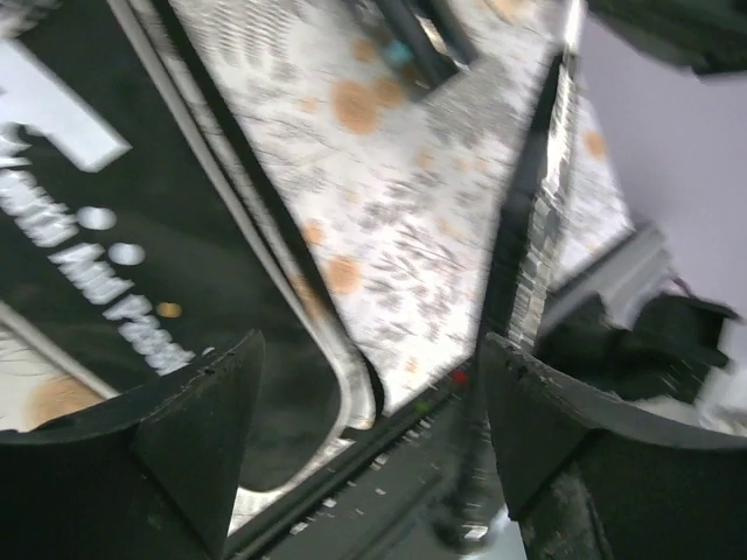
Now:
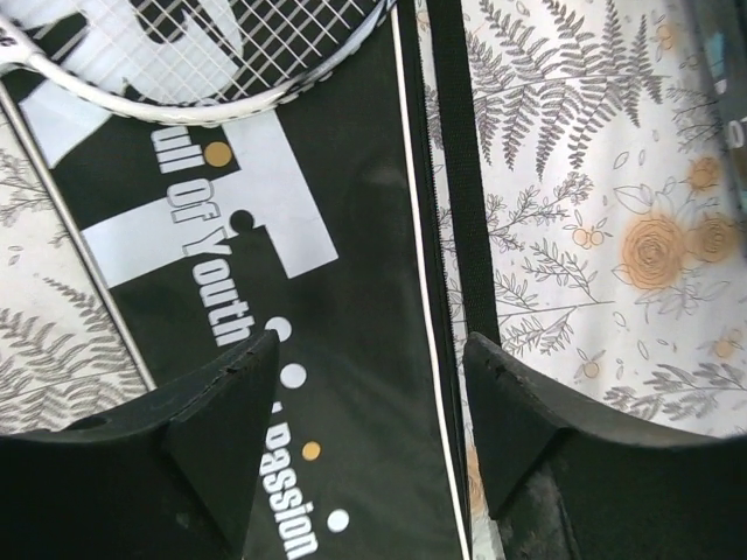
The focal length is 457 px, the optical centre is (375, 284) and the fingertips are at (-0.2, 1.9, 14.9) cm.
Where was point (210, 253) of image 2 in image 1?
[9, 166]
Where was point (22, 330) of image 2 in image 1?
out of view
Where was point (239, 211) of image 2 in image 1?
[22, 125]
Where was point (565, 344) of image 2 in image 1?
[326, 183]
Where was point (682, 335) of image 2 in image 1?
[395, 158]
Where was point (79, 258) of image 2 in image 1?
out of view
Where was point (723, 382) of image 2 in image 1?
[434, 184]
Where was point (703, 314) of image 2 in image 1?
[401, 142]
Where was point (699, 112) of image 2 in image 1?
[340, 10]
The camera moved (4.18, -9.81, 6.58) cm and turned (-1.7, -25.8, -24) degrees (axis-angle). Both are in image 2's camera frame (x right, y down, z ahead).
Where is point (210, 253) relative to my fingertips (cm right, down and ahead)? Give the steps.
In image 1: (9, 166)
Lens distortion: small
Without the rotation = (9, 166) rotated by (1.7, 25.8, 24) degrees = (327, 97)
Shift in y = 97 - 253 = -156 px
Pixels from centre = 97 - 284 = -187 px
Depth = (focal length × move down - pixels from centre × move ahead) / shift = (457 × (-9.81) - (-187) × 6.58) / (-156) = (-4483.17 - (-1230.46)) / (-156) = -3252.71 / (-156) = 20.9 cm
Right of the camera = (x - centre x) × depth / focal length = (210 - 375) × 20.9 / 457 = -7.5 cm
Down from the camera = (y - centre y) × depth / focal length = (253 - 284) × 20.9 / 457 = -1.4 cm
From the fingertips = (right, down, depth) - fingertips = (-7.5, -1.4, 20.9) - (-0.2, 1.9, 14.9) = (-7.3, -3.3, 6.0) cm
If I closed now, would that point be between the fingertips? no
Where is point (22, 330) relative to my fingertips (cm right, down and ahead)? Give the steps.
In image 1: out of view, so can't triangulate
Estimated depth ≈ 21.2 cm
Right of the camera ≈ -16.6 cm
Down from the camera ≈ 2.2 cm
From the fingertips = (right, down, depth) - fingertips = (-16.6, 2.2, 21.2) - (-0.2, 1.9, 14.9) = (-16.4, 0.3, 6.3) cm
If I closed now, would that point be between the fingertips? no
